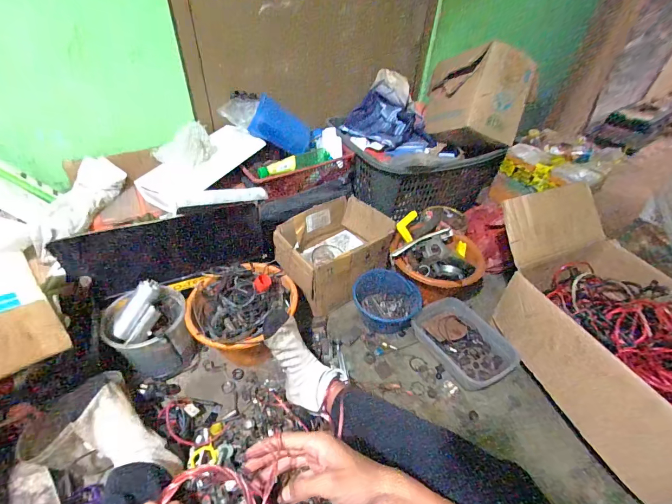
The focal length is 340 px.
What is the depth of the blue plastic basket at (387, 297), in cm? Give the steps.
Endpoints: (353, 299), (422, 299)
Real span ≈ 20.0 cm
Span in the image = 422 - 353 = 69 px
Depth = focal length * real span / span in the image = 340 * 20.0 / 69 = 98.6 cm
